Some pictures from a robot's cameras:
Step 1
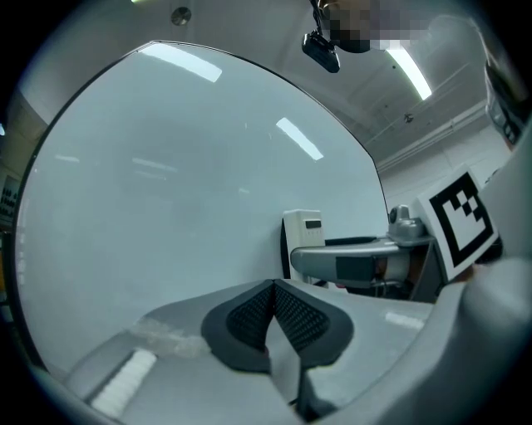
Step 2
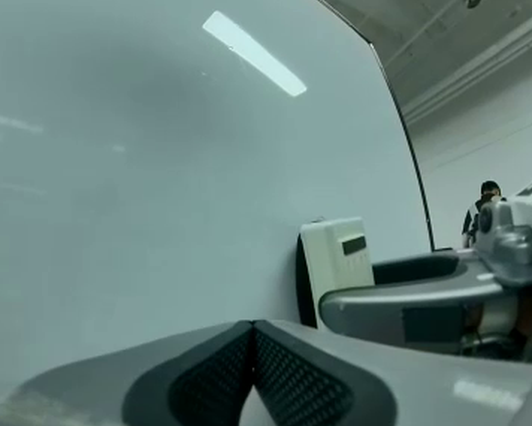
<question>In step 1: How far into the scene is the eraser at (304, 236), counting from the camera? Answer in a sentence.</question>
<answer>Seen from the camera, the eraser at (304, 236) lies at a depth of 15.0 cm.</answer>
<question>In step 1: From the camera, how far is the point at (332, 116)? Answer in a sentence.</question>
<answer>The point at (332, 116) has a depth from the camera of 45.1 cm.</answer>
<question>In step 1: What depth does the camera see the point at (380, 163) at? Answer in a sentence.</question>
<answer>The point at (380, 163) is at a depth of 222.9 cm.</answer>
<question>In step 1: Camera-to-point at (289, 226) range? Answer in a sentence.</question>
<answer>The point at (289, 226) appears at a camera distance of 15.8 cm.</answer>
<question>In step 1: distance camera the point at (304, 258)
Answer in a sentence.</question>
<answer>The depth of the point at (304, 258) is 12.9 cm.</answer>
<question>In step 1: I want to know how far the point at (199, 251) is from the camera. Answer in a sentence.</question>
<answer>Along the camera's viewing axis, the point at (199, 251) is 13.9 cm out.</answer>
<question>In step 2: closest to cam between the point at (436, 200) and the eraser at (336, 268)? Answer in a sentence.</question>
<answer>Weighing the point at (436, 200) against the eraser at (336, 268) for camera distance, the nearer is the eraser at (336, 268).</answer>
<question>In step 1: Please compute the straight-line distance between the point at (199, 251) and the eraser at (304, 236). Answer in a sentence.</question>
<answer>Taking depth into account, the point at (199, 251) and the eraser at (304, 236) are 12.9 cm apart.</answer>
